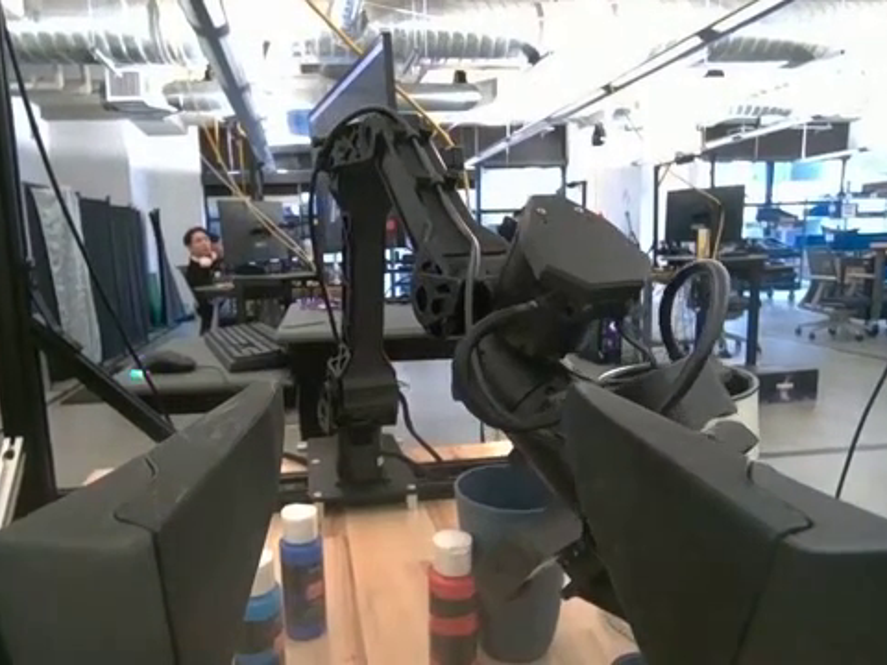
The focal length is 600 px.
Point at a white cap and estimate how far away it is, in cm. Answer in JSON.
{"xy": [449, 542], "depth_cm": 40.4}
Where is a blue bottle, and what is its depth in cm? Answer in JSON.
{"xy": [261, 634], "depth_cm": 38.2}
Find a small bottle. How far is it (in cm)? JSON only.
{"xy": [302, 566], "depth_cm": 44.4}
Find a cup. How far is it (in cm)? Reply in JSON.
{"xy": [520, 636], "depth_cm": 42.1}
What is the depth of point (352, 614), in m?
0.49
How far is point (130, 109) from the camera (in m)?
4.85
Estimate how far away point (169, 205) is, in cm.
532.1
